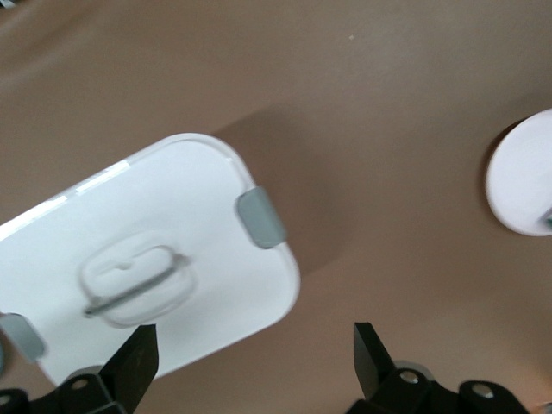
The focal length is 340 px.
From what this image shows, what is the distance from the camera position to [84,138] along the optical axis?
1.601 ft

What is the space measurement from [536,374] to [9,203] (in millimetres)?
919

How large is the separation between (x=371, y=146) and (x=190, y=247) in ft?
0.978

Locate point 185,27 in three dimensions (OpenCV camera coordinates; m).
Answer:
(-0.128, -0.249, 0.455)

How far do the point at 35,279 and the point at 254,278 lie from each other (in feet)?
0.809

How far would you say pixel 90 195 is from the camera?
1.155ft

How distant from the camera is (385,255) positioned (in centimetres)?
53.2

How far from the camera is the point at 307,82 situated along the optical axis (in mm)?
472

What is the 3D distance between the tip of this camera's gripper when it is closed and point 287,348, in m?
0.445

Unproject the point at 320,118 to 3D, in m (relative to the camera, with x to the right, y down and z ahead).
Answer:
(0.062, -0.130, 0.483)

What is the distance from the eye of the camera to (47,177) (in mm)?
501

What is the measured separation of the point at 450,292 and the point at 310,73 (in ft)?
1.357

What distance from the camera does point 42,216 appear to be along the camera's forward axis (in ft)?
1.168

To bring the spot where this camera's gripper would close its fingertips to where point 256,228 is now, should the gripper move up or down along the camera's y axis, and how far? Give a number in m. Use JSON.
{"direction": "up", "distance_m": 0.038}

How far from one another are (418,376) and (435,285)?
496mm

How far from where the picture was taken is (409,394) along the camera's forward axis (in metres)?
0.096

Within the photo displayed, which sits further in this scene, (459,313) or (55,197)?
(459,313)

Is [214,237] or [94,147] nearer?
[214,237]

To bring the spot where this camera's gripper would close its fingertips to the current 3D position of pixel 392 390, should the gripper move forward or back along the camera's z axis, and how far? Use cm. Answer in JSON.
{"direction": "back", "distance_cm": 6.6}

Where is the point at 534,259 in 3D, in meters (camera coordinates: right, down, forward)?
(0.413, 0.082, 0.532)

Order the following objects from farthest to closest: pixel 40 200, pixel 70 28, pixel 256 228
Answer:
pixel 40 200, pixel 70 28, pixel 256 228

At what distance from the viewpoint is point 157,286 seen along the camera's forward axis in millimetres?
378

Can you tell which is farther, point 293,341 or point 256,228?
point 293,341

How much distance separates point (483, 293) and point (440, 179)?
210 mm

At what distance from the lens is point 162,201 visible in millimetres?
354

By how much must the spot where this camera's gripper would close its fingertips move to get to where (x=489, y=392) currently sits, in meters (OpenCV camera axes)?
(0.070, -0.008, -0.071)

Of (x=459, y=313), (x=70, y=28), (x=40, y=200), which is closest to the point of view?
(x=70, y=28)
